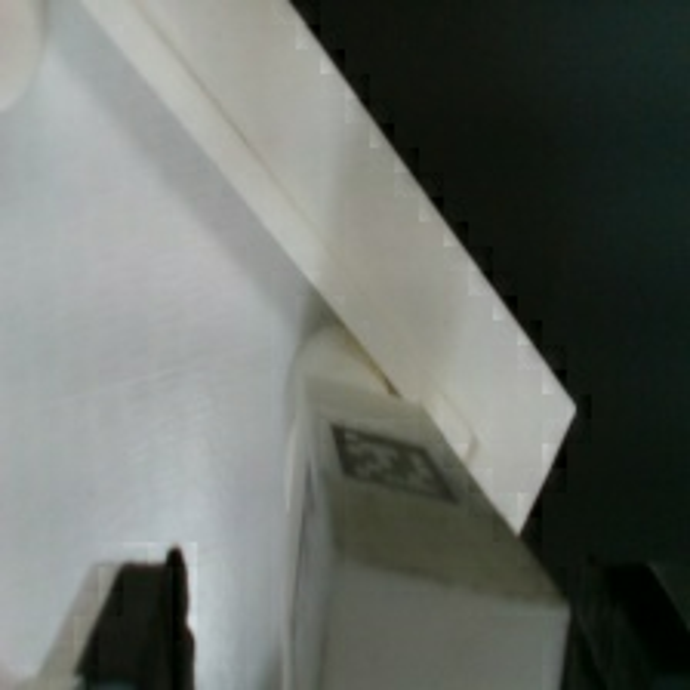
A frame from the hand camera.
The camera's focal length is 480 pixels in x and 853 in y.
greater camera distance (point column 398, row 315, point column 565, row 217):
point column 565, row 217
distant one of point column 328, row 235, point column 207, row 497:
point column 207, row 497
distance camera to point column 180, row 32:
10.5 cm
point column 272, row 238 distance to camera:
14.2 cm
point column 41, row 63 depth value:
12.7 cm
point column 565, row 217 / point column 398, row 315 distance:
6.5 cm
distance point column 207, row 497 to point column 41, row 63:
8.2 cm
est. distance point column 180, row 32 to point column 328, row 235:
4.1 cm
